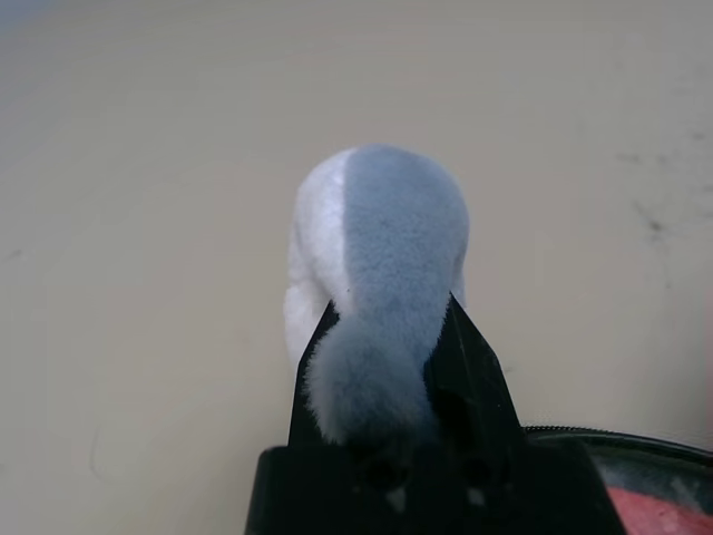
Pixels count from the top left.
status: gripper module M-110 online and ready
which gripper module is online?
the gripper module online is M-110.
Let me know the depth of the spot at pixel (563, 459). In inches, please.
2.4
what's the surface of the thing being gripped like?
soft and fuzzy
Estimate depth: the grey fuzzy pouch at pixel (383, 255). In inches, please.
3.3
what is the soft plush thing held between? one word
jaws
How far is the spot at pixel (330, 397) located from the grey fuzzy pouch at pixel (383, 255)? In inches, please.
1.1
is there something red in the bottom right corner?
yes, partly in view
